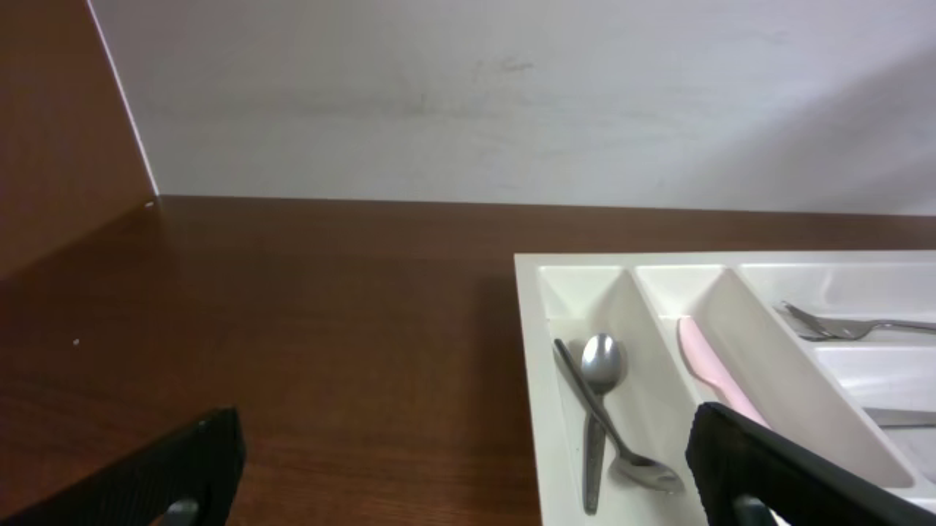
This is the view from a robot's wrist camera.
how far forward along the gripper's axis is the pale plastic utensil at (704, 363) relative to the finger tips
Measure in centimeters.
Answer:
21.2 cm along the approach axis.
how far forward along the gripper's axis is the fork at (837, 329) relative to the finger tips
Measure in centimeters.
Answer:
24.8 cm along the approach axis.
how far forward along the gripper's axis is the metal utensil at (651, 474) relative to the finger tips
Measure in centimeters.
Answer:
12.2 cm along the approach axis.
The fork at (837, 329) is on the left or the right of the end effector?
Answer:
Pretty sure it's right.
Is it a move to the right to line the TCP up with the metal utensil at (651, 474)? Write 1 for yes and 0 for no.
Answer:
1
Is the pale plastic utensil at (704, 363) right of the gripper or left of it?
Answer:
It's right for the pale plastic utensil at (704, 363).
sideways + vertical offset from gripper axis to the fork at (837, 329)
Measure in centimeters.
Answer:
To line the gripper up with the fork at (837, 329) in its own frame, it should move 29.7 cm right and 14.2 cm down.
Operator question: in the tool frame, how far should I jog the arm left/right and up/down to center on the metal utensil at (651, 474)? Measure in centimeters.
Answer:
Aligning the claw with the metal utensil at (651, 474) in gripper coordinates takes 10.6 cm right and 15.8 cm down.
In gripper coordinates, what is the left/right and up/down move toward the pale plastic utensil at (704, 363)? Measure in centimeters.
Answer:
Move the gripper 17.3 cm right and 14.8 cm down.
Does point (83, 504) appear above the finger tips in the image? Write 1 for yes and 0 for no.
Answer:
0.
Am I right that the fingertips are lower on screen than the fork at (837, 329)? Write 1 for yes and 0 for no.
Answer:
1.
